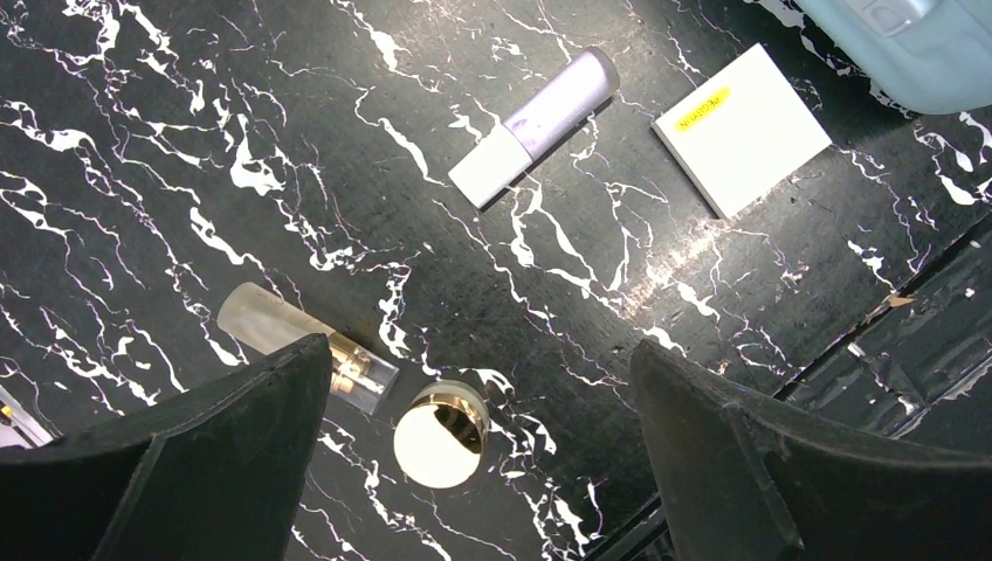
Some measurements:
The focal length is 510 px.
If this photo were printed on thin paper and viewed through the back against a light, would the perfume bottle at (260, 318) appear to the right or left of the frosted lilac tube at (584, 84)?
right
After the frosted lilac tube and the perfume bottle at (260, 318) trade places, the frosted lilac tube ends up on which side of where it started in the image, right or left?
left
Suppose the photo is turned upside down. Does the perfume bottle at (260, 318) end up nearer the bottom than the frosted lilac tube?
no
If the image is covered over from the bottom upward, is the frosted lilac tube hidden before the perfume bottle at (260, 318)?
no
